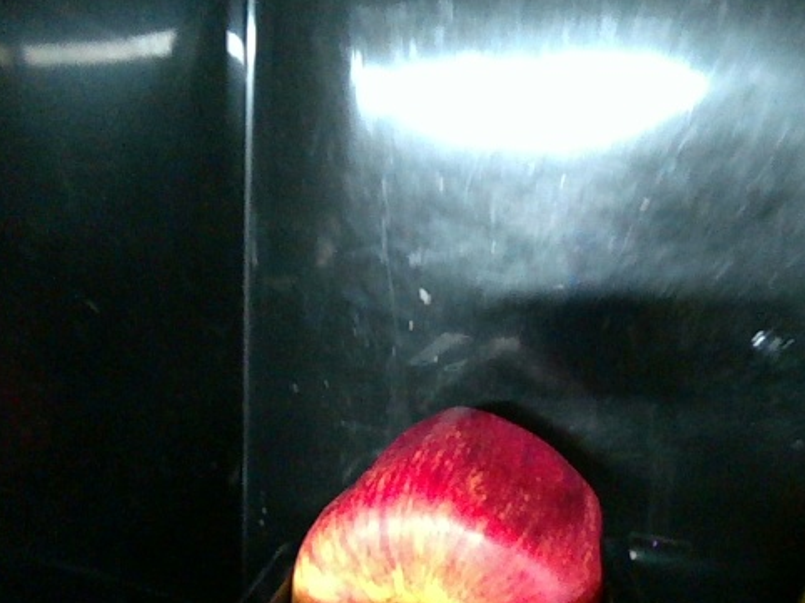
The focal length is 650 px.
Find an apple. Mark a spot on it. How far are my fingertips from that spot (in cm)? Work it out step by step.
Where the fingertips would meet: pixel (453, 569), depth ≈ 16.4 cm
Apple: pixel (446, 577), depth ≈ 12.2 cm
Ahead = object depth - fingertip depth = 12.2 - 16.4 = -4.2 cm
Right of the fingertips ≈ 0.1 cm
Down from the fingertips ≈ -1.4 cm
Straight-line distance = sqrt(ahead^2 + right^2 + down^2) = sqrt((-4.2)^2 + 0.1^2 + (-1.4)^2) = 4.4 cm
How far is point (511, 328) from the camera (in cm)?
18.3
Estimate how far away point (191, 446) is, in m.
0.176
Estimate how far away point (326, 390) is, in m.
0.194
